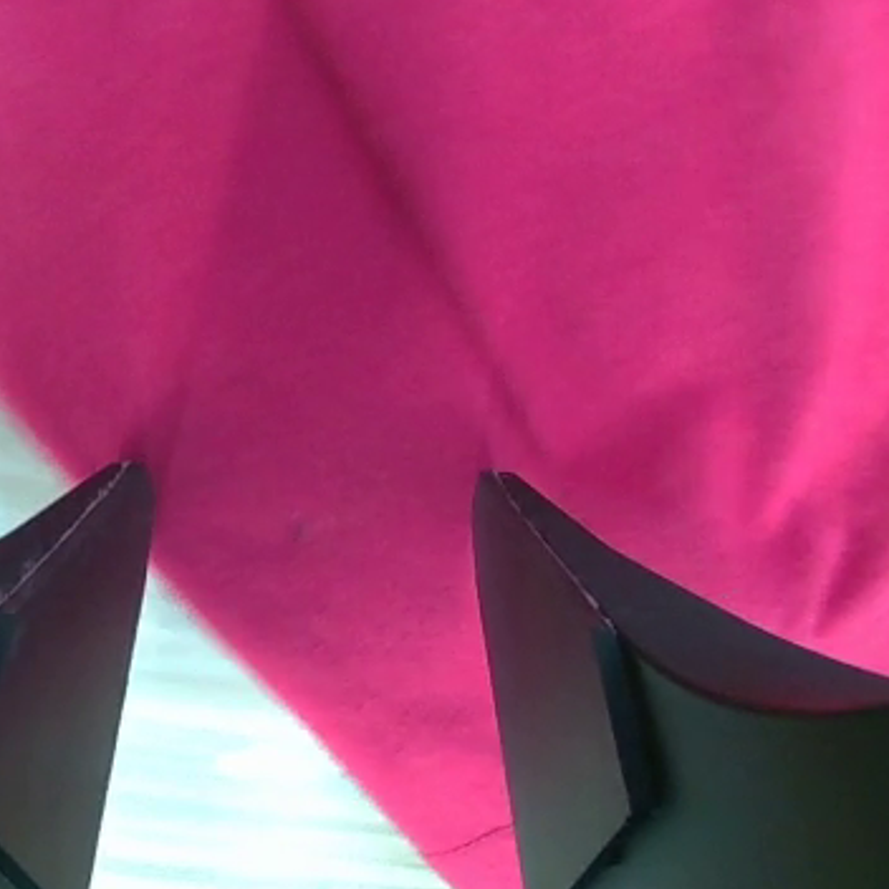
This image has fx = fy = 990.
### Would you say the crimson cloth located at (344, 142) is less than 10 cm from the gripper's fingertips?
a) Yes
b) No
a)

